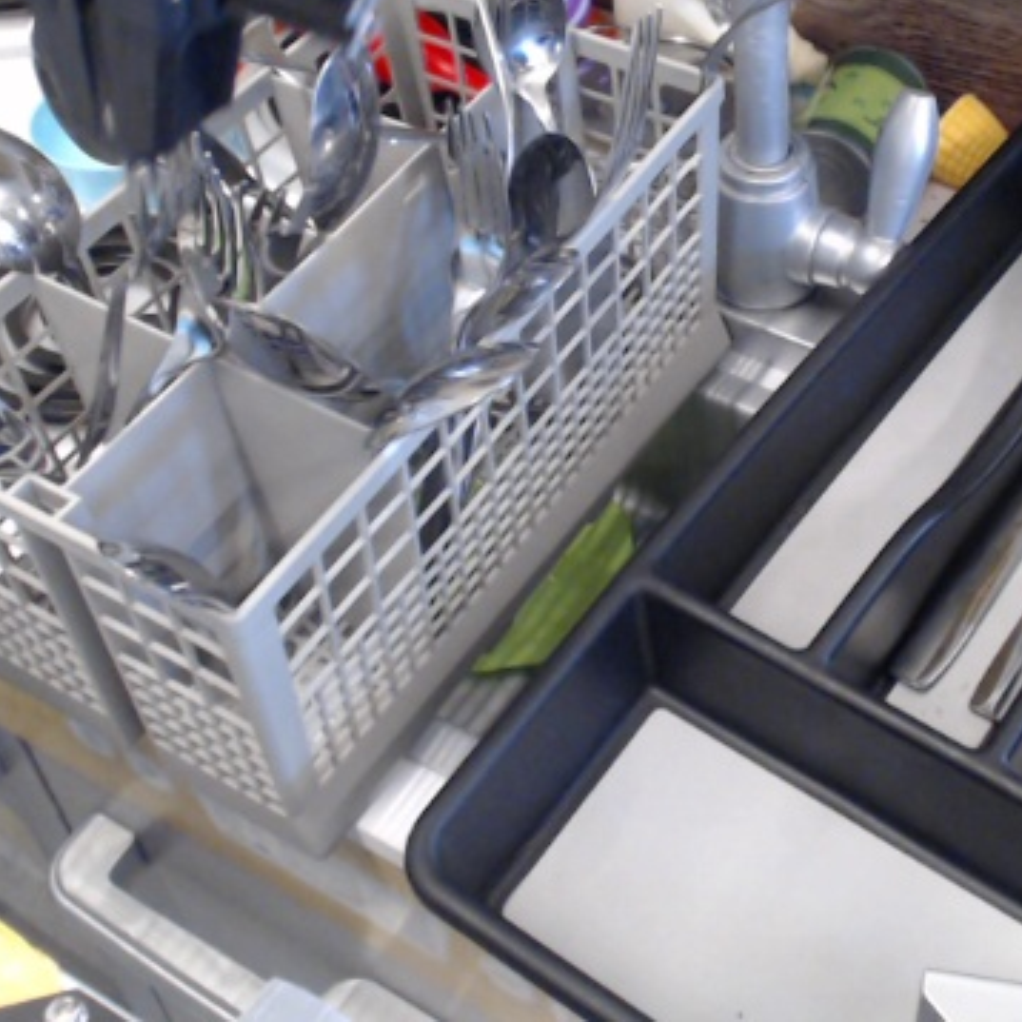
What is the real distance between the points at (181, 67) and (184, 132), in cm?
2.7
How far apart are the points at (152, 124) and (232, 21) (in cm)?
2.6
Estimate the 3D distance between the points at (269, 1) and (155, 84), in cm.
3.0
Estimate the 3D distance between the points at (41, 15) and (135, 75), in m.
0.02
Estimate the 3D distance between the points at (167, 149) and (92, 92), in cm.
2.0
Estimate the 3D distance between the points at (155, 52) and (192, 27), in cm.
0.8
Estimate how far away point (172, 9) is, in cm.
32.0
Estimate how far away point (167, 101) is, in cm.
33.5
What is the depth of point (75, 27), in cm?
33.5
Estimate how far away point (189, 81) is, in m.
0.35
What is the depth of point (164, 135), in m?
0.34
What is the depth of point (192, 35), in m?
0.33
